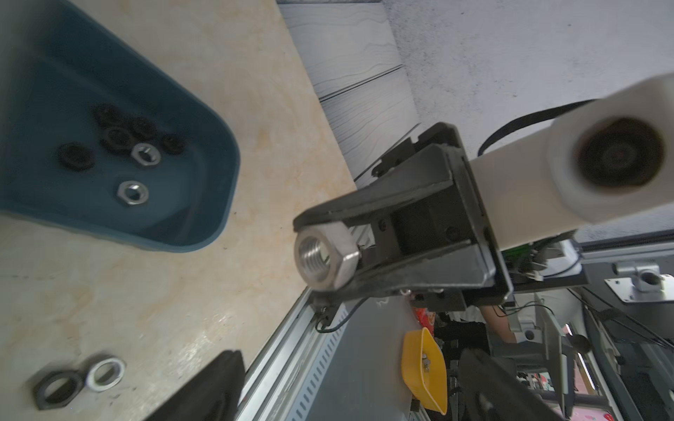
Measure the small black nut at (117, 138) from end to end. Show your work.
Actual span ≈ 2.7 cm
Endpoints: (113, 153), (122, 127)
Span in pixels = √((122 - 113)² + (153 - 127)²) = 28 px
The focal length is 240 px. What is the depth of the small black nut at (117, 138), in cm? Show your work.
Depth = focal length × actual span / span in pixels = 240 × 2.7 / 28 = 23.1 cm
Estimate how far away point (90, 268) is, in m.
0.213
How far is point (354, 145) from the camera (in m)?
0.715
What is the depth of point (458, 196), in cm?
11.2
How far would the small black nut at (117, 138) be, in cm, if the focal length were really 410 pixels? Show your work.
Depth = focal length × actual span / span in pixels = 410 × 2.7 / 28 = 39.5 cm
